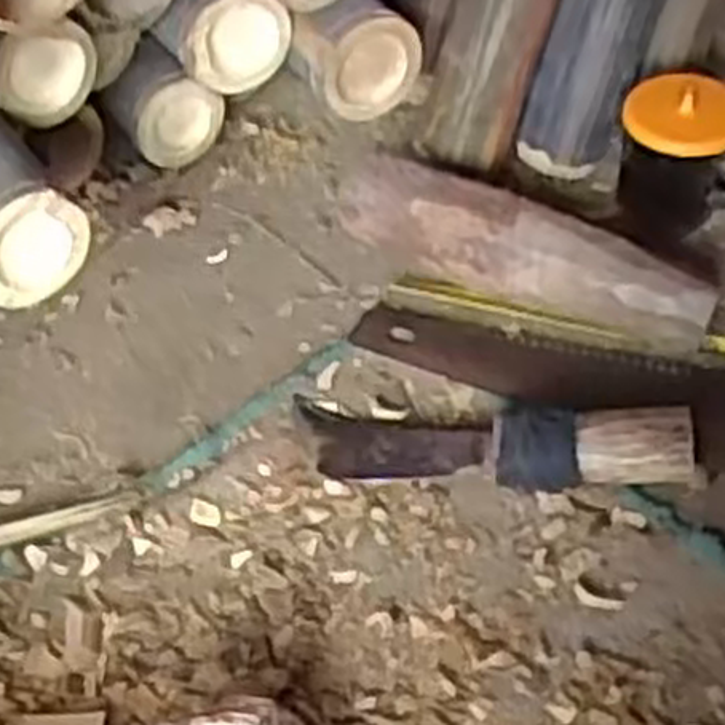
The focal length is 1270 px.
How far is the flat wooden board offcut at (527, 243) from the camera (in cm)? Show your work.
Edge pixels: (337, 189), (710, 320)
Physical size across the view ≈ 25.5 cm
Size in the image = sqrt((710 - 337)^2 + (320 - 189)^2) = 395 px
Distance from the camera = focal length * physical size / size in the image = 1270 * 25.5 / 395 = 82.0 cm
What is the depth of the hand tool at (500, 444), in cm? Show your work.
Edge pixels: (316, 447), (695, 449)
Physical size across the view ≈ 22.2 cm
Size in the image = sqrt((695 - 316)^2 + (449 - 447)^2) = 379 px
Distance from the camera = focal length * physical size / size in the image = 1270 * 22.2 / 379 = 74.4 cm
